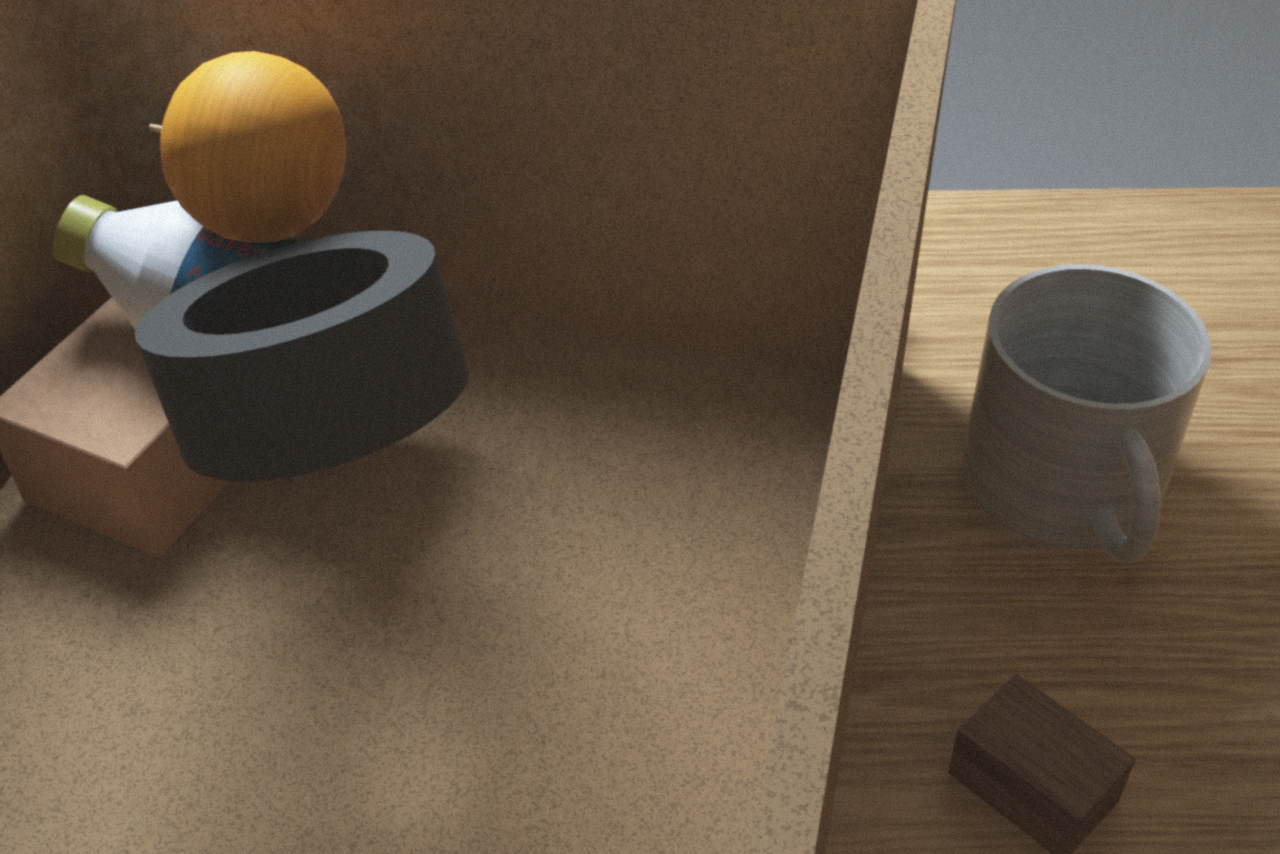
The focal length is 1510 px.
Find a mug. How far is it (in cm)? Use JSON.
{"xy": [1072, 444], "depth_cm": 60.5}
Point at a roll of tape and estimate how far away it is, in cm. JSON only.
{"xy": [307, 366], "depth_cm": 49.9}
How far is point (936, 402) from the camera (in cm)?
71.2
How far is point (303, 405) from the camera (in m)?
0.504
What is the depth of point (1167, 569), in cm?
63.8
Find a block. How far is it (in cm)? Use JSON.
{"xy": [1040, 766], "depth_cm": 53.8}
